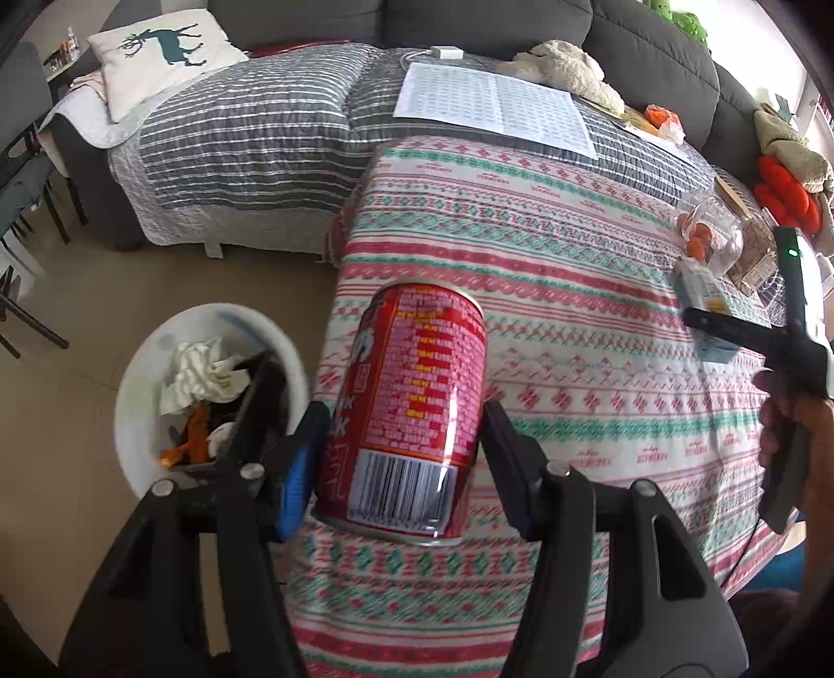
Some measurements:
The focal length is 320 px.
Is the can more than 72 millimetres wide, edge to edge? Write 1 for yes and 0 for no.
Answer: 0
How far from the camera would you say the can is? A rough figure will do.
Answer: 81 millimetres
